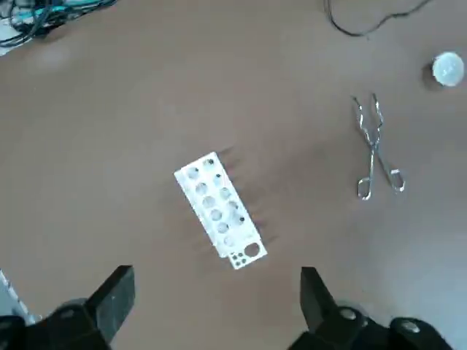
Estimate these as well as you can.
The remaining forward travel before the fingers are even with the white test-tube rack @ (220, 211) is thirty-seven centimetres.
